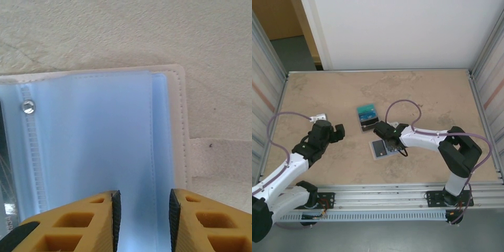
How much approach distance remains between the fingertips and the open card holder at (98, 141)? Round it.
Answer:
2 centimeters along the approach axis.
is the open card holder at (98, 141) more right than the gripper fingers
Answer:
No
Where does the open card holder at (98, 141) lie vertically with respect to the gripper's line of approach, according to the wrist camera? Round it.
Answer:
About 2 centimeters up.
